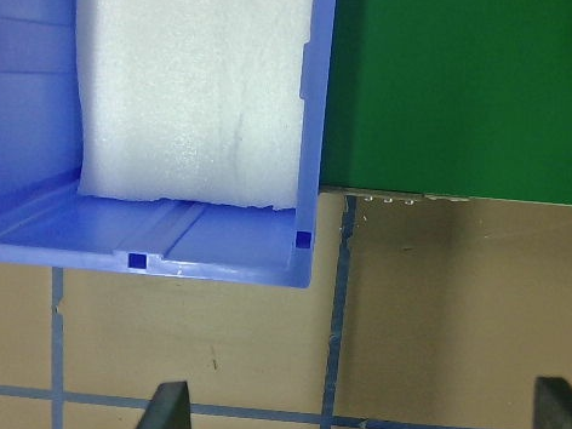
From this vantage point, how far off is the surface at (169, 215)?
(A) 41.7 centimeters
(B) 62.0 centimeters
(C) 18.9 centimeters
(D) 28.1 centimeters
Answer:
(A)
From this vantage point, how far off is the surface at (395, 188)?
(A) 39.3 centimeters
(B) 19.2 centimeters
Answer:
(A)
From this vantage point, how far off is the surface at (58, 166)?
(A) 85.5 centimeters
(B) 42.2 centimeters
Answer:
(B)
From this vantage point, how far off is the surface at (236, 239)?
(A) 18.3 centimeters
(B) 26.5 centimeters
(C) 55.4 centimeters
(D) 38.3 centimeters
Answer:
(D)
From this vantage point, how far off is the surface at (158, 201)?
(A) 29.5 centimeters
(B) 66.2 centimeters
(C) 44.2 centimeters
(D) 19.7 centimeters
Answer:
(C)
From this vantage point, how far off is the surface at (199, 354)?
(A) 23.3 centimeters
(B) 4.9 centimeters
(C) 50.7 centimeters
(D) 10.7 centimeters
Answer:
(C)
